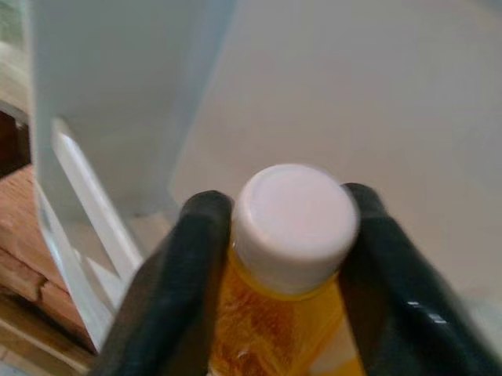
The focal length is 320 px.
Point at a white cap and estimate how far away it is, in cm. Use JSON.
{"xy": [295, 217], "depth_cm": 7.0}
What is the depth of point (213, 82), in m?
0.196
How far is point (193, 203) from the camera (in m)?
0.081
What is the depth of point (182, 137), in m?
0.226
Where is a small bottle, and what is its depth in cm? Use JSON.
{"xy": [281, 324], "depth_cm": 9.0}
